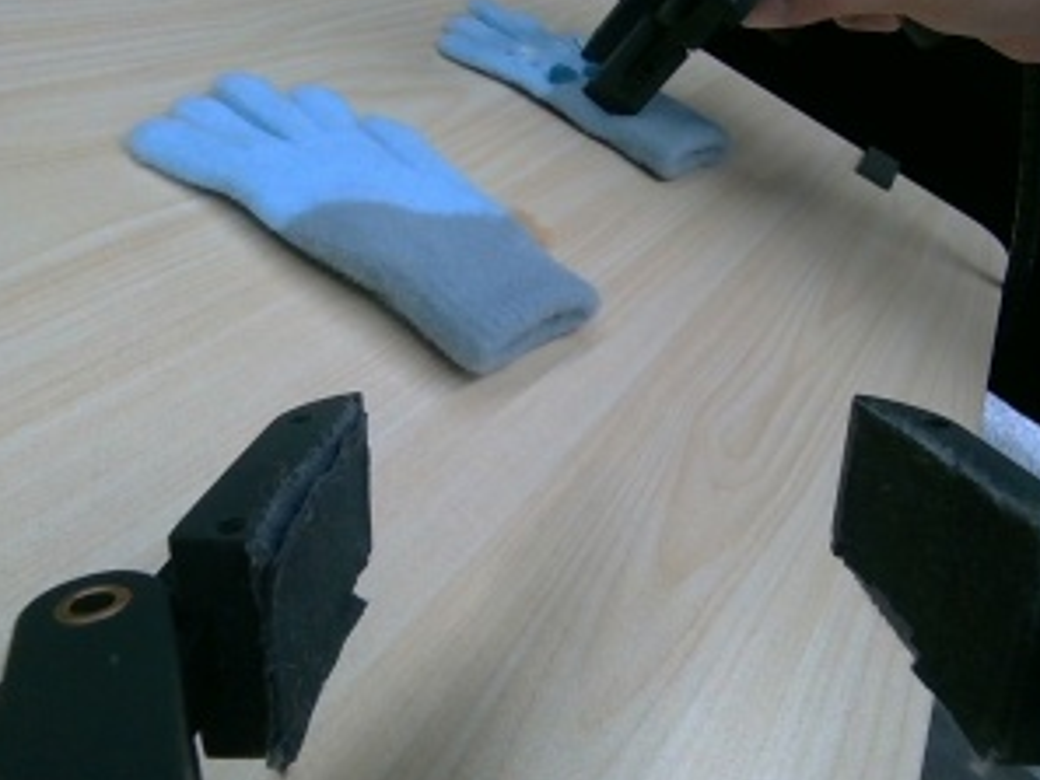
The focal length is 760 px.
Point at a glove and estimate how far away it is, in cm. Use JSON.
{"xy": [334, 176], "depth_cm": 21.5}
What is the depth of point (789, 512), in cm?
20.7
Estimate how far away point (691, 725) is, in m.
0.154
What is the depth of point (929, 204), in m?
0.419
